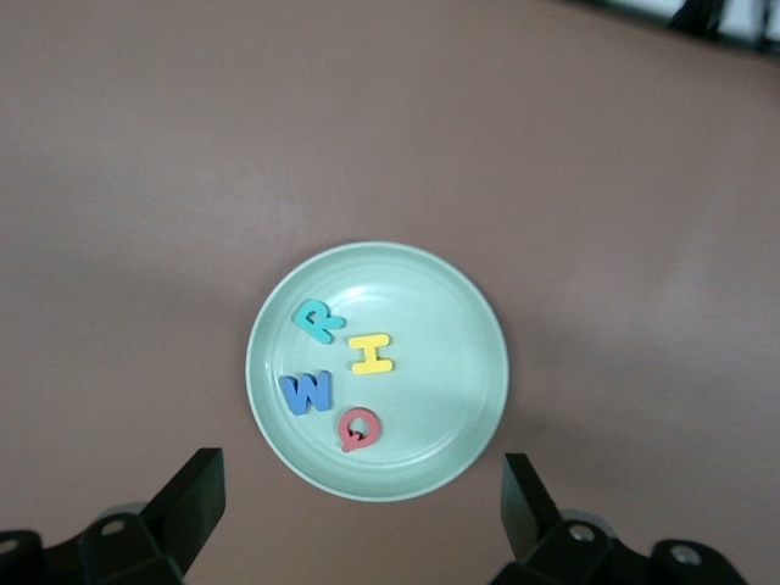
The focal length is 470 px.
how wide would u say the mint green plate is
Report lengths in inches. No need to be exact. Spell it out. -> Eight inches
